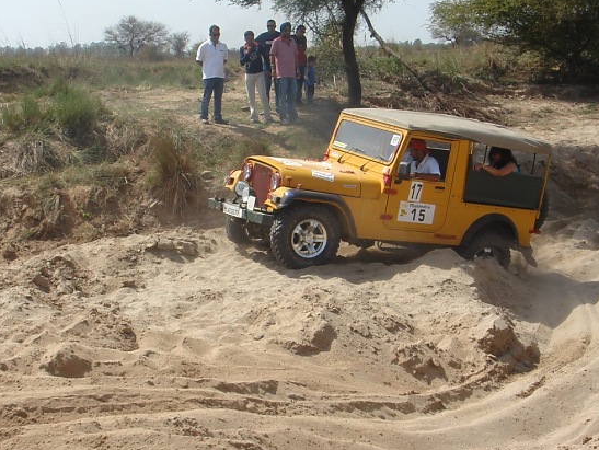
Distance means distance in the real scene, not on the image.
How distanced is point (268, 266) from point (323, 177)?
1.15 meters

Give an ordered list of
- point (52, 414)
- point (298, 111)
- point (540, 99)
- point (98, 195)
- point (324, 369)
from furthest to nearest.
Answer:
1. point (540, 99)
2. point (298, 111)
3. point (98, 195)
4. point (324, 369)
5. point (52, 414)

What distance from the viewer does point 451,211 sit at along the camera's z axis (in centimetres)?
914

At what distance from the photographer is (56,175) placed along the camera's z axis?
1051 cm

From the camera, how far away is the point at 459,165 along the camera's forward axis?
9.04 meters

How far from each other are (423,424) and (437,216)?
3374 millimetres

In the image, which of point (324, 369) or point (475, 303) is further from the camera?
point (475, 303)

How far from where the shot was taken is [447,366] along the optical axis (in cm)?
713

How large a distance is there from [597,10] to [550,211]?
10.4m

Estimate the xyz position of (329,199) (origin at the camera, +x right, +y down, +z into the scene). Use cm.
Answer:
(31, -26, 857)

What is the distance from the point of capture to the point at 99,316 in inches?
279

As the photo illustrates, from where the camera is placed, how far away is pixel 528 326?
8258mm

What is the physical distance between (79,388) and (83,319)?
1302 millimetres

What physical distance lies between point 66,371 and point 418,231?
4.44 m

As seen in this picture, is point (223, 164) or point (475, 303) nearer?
point (475, 303)

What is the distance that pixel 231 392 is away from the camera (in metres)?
6.06

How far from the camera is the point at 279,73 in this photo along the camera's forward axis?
43.6ft

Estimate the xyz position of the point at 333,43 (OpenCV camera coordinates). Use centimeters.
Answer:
(70, -376, 1695)

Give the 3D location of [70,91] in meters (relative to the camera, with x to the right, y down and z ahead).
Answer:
(-3.47, -2.02, 12.23)

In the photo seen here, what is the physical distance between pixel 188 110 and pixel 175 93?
204cm

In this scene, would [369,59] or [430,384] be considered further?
[369,59]

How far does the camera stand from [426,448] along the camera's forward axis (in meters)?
5.84

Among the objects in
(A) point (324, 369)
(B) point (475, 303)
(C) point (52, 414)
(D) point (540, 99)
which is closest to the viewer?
(C) point (52, 414)
